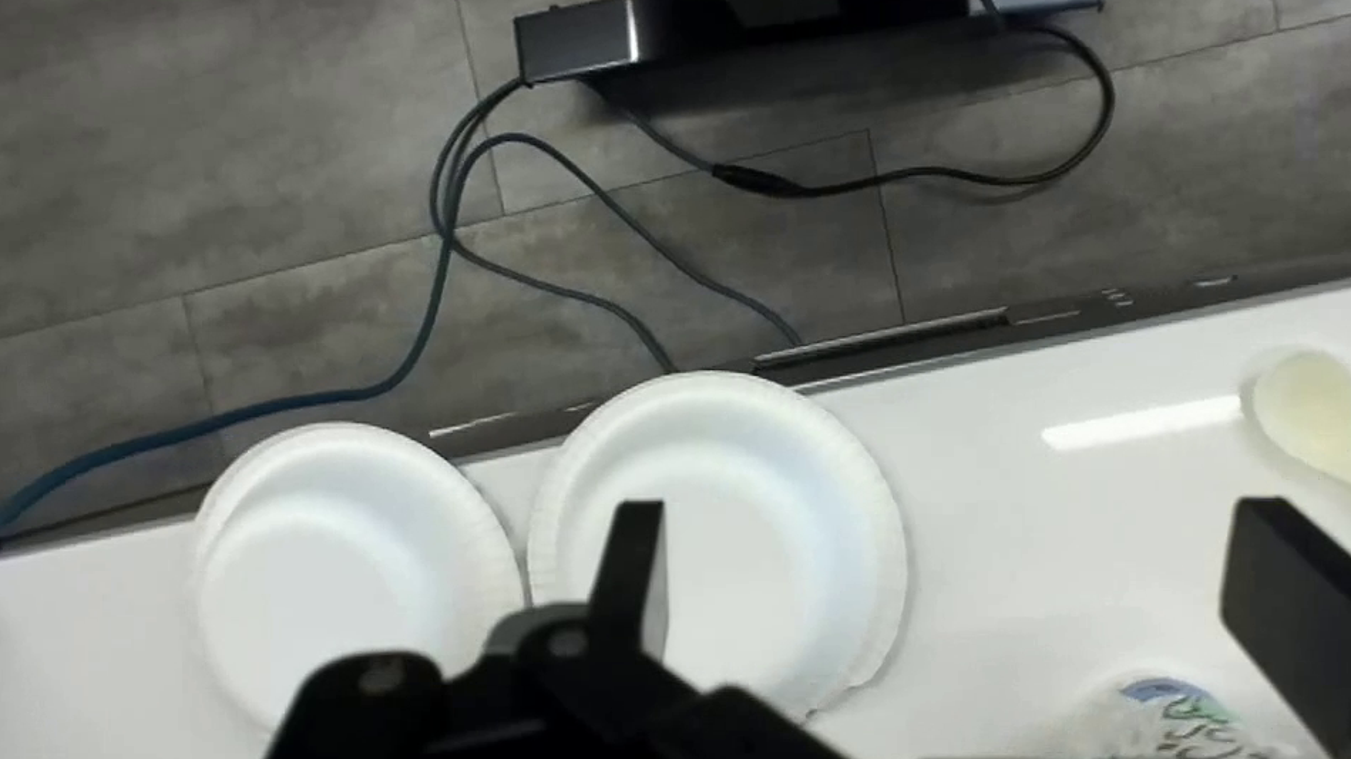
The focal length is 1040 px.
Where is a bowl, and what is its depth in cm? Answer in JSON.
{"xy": [750, 543], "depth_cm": 38.0}
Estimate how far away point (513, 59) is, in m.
1.226
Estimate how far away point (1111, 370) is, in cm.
39.0
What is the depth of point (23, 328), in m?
1.372
